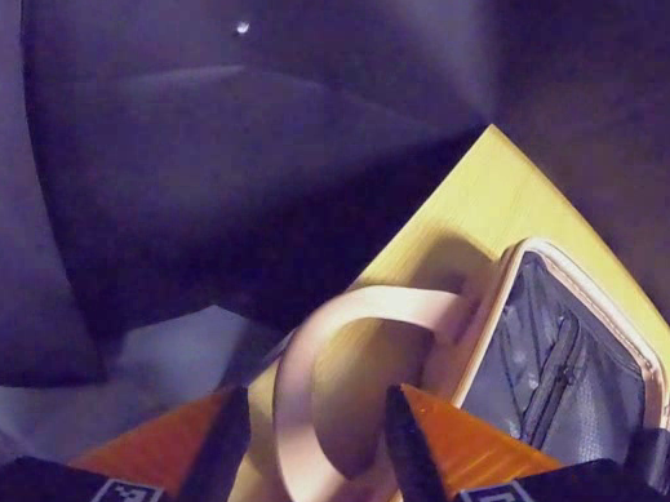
Operator: Compare the handle seen at (x=325, y=377) with the point at (x=391, y=185): which one is closer to the camera?
Robot: the handle seen at (x=325, y=377)
Operator: Let me know the depth of the point at (x=424, y=439). In inches, please. Roughly is fine.
Robot: ~4 inches
Operator: At what distance from the camera does the point at (x=176, y=192) appear? In inches, please. Roughly is fine.
Robot: ~17 inches
Operator: How much farther than the point at (x=430, y=373) is the point at (x=434, y=118) from the camera? In inches, please. Roughly is fine.
Robot: ~9 inches
